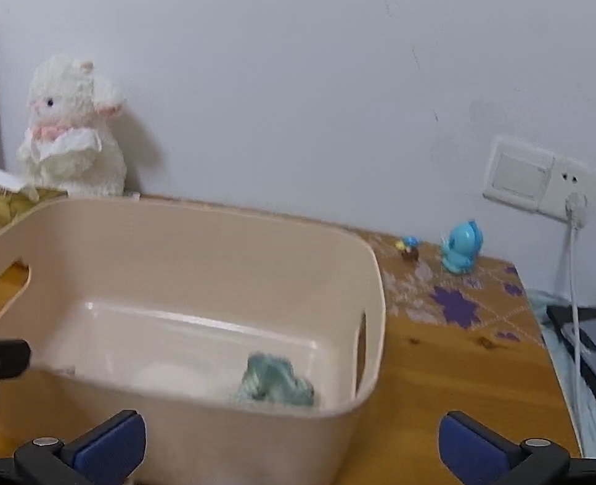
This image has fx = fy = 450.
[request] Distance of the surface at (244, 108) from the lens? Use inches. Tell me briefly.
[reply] 23.4 in from the camera.
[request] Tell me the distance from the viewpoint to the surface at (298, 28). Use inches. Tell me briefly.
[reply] Depth: 21.1 in.
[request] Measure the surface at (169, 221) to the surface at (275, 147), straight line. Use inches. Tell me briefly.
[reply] Approximately 10.6 in.
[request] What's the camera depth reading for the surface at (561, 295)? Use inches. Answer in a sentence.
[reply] The camera is 24.9 in from the surface at (561, 295).
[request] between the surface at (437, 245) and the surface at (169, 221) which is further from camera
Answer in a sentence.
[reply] The surface at (437, 245) is further away.
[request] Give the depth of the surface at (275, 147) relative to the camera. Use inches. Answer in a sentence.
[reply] It's roughly 24.1 in from the lens.
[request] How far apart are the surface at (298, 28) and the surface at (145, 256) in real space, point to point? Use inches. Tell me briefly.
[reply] Straight line: 13.5 in.
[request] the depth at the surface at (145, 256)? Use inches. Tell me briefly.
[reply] About 15.5 in from the camera.
